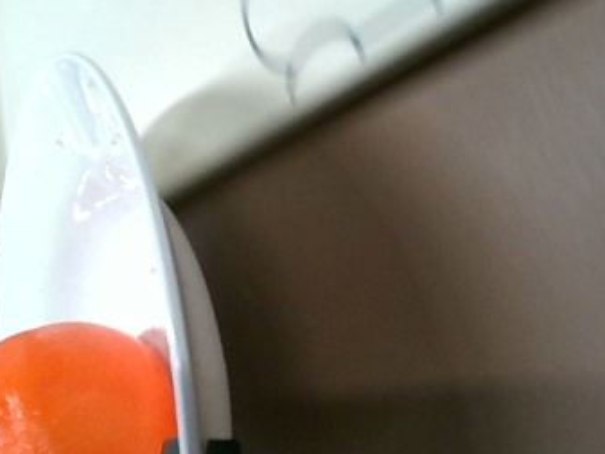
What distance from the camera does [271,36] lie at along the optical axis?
21.0cm

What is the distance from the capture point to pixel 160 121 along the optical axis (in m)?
0.26

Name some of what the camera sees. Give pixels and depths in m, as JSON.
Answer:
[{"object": "orange", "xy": [61, 426], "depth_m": 0.166}]

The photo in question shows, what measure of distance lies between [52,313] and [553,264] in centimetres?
19.2

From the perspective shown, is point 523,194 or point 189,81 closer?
point 523,194

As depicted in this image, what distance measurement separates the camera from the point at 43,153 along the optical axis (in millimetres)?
261

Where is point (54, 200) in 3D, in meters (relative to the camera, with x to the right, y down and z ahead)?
(-0.096, -0.010, 0.263)

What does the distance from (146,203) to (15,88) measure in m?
0.28

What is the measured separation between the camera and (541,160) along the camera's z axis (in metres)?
0.15

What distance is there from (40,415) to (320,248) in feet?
0.29

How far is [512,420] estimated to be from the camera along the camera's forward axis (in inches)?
6.18

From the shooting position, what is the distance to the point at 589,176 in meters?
0.14

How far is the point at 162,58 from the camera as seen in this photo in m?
0.26

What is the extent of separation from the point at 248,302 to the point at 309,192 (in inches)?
1.87

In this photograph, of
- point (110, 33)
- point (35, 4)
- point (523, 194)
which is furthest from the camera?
point (35, 4)

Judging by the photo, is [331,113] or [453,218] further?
[331,113]

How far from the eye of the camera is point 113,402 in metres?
0.17

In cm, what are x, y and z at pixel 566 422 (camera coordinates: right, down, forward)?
(5.5, 4.1, 14.8)
